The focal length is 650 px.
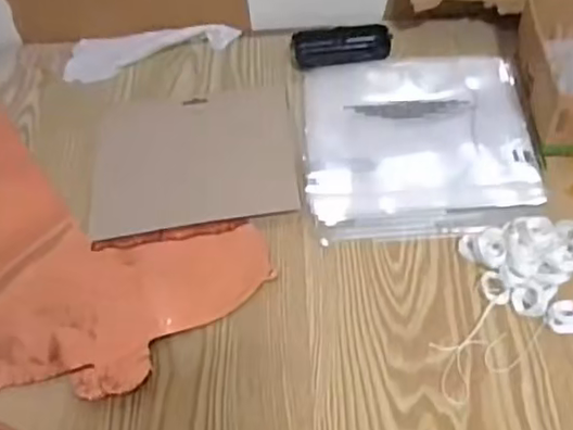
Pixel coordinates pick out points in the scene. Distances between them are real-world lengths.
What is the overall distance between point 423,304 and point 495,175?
143 mm

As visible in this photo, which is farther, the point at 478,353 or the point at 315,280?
the point at 315,280

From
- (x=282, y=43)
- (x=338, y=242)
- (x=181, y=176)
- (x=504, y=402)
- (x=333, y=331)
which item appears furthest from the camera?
(x=282, y=43)

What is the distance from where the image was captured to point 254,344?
51.0cm

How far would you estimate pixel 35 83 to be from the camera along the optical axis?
30.40 inches

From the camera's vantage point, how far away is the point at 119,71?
2.550ft

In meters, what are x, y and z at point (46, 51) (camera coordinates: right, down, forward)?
(-0.292, -0.198, 0.803)

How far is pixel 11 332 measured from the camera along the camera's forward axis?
0.537 metres

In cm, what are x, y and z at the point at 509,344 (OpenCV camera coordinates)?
(16.9, 9.8, 49.0)

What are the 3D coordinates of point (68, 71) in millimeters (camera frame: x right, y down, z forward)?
(-256, -169, 777)

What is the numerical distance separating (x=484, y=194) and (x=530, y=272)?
85mm

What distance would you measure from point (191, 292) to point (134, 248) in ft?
0.268

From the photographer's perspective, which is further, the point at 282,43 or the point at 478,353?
the point at 282,43

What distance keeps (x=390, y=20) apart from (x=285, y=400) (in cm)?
50.8

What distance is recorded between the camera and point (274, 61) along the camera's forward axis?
75.4 cm

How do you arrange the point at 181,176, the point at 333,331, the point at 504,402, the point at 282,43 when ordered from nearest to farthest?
the point at 504,402, the point at 333,331, the point at 181,176, the point at 282,43

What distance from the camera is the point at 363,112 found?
665mm

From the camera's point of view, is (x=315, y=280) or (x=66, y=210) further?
(x=66, y=210)

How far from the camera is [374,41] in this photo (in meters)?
0.731

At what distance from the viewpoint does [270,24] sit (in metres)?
0.810

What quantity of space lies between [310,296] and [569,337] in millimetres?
201

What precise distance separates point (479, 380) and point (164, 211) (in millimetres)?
319

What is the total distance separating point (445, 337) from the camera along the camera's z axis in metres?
0.499
